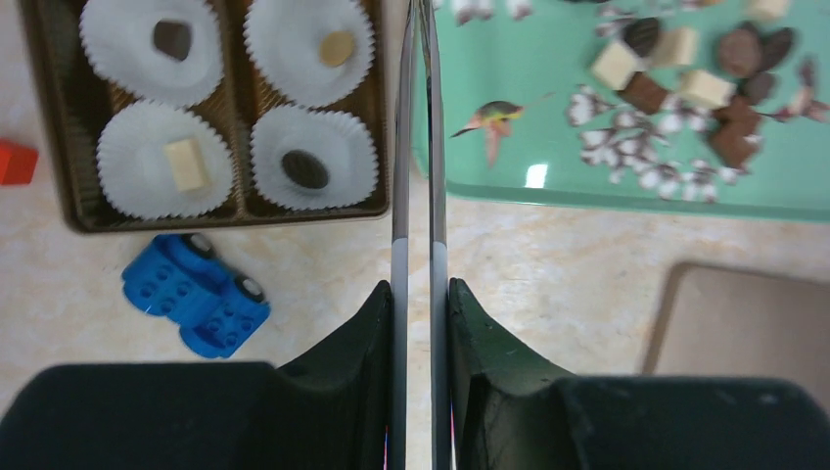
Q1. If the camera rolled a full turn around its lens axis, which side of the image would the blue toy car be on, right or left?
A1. left

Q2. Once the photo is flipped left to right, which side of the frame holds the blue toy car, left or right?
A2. right

